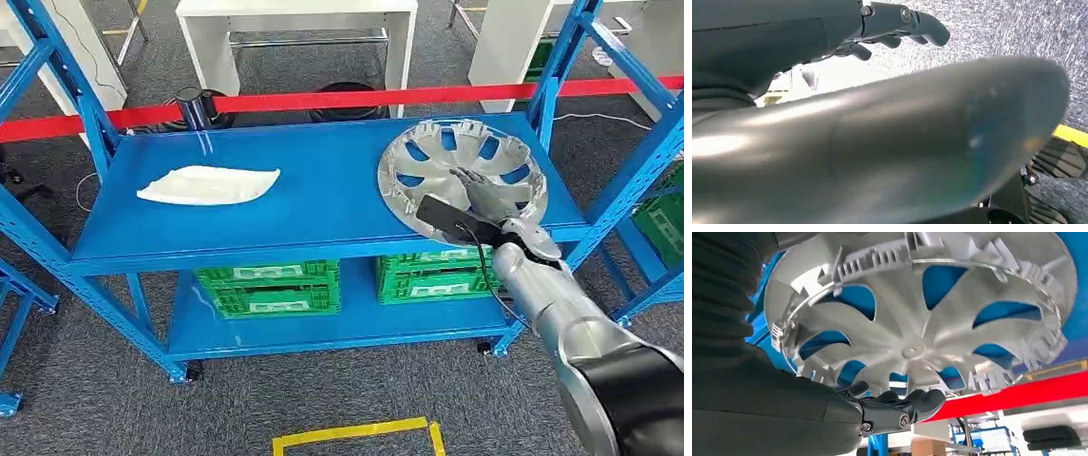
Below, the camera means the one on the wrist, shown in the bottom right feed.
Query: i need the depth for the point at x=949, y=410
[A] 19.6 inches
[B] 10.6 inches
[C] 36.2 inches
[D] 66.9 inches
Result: A
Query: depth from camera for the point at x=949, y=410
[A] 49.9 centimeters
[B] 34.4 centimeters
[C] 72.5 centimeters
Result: A
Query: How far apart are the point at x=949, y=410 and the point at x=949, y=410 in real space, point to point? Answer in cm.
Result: 0.1 centimeters
